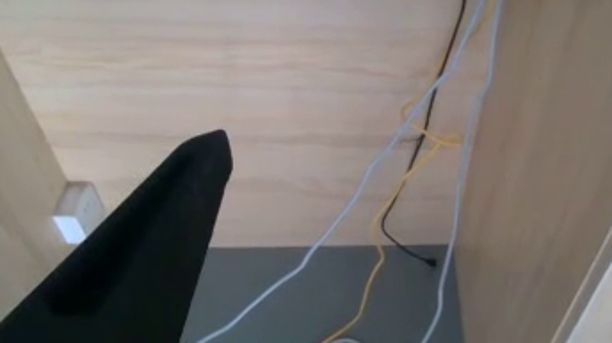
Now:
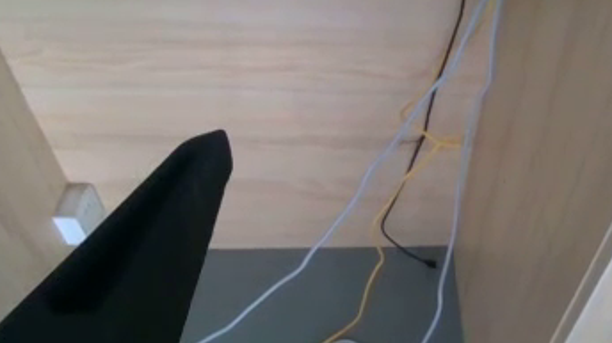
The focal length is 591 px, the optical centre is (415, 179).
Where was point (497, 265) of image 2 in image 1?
[497, 265]
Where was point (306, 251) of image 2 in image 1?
[307, 250]
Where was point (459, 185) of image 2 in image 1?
[460, 184]
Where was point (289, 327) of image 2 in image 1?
[289, 326]
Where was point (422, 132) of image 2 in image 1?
[422, 130]
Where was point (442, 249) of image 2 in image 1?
[442, 248]
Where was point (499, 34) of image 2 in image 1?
[500, 33]
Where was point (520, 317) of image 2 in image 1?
[521, 317]
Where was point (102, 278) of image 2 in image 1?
on the gripper
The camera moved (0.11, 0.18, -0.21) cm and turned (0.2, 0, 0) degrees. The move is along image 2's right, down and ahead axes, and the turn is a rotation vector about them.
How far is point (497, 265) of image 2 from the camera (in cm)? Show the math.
Same point in image 1: (497, 265)
Lens distortion: small
Corrected for the turn = (497, 265) rotated by (-0.2, 0, 0) degrees = (497, 267)
Shift in y = 267 − 265 = 2 px, too small to triangulate
Depth ≈ 84.2 cm
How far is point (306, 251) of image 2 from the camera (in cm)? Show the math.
Same point in image 1: (307, 250)
Lens distortion: small
Corrected for the turn = (307, 250) rotated by (-0.2, 0, 0) degrees = (307, 252)
Shift in x = 307 − 306 = 1 px, too small to triangulate
Depth ≈ 117.4 cm
